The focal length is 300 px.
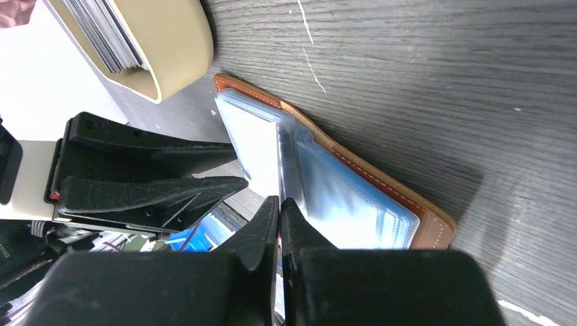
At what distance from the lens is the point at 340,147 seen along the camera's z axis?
5.47 inches

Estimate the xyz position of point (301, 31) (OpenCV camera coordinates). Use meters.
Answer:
(0.007, -0.053, 0.115)

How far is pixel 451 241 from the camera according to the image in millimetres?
125

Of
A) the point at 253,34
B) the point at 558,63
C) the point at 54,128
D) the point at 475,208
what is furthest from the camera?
the point at 54,128

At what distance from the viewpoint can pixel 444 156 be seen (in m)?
0.102

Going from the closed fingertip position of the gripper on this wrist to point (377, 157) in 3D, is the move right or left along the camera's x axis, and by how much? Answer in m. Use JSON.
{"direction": "right", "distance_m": 0.043}

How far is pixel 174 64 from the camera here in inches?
5.91

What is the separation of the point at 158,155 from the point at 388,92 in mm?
190

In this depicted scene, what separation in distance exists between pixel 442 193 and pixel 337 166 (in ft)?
0.150

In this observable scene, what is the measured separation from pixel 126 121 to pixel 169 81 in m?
0.771

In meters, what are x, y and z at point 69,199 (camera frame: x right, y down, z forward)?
(-0.134, 0.020, 0.181)

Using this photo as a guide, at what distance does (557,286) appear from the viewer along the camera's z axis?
10.0cm

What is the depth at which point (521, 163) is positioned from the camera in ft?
0.273

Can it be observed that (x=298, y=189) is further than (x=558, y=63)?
Yes

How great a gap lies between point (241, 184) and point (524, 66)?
7.29 inches

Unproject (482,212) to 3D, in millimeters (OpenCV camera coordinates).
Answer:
(71, 17, 105)

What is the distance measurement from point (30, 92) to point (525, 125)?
2.886 ft

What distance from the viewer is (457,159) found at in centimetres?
9.8

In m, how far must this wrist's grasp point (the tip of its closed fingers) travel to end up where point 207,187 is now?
0.088

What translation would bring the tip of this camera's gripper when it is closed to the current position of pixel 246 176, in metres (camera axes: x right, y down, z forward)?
(-0.028, -0.010, 0.086)

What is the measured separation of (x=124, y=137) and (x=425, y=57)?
0.210 metres

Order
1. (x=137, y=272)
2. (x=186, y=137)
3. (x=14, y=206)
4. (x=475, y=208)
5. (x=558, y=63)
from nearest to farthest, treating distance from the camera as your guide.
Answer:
(x=137, y=272) → (x=558, y=63) → (x=475, y=208) → (x=14, y=206) → (x=186, y=137)

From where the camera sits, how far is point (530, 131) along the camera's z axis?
0.077m

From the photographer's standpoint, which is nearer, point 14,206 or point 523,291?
point 523,291

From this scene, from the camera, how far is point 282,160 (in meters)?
0.150

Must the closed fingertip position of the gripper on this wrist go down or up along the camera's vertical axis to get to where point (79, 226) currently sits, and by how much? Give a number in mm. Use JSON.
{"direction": "down", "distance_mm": 24}

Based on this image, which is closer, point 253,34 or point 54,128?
point 253,34
